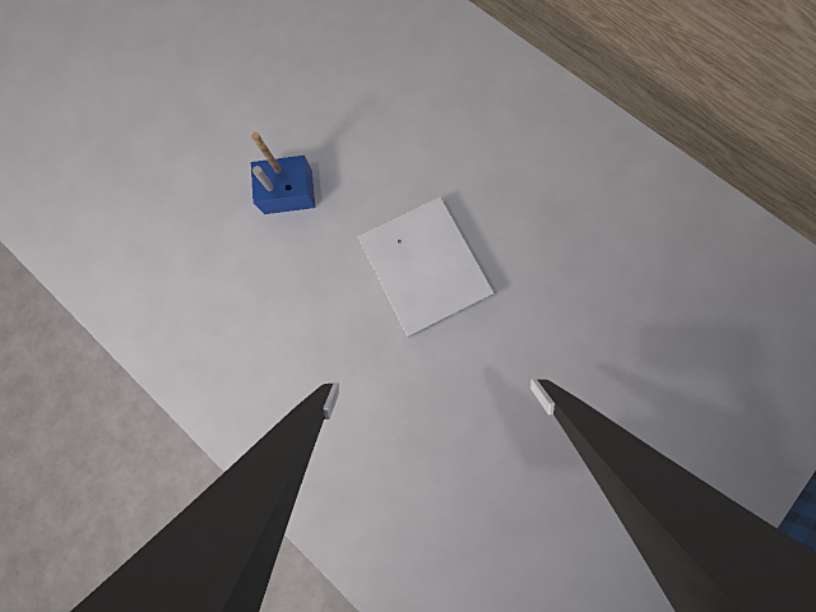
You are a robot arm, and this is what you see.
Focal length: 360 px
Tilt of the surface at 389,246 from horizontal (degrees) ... 0°
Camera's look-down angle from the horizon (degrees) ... 80°
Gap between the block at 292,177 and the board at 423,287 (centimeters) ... 6.7cm
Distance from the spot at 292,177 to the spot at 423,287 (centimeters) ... 18.8cm
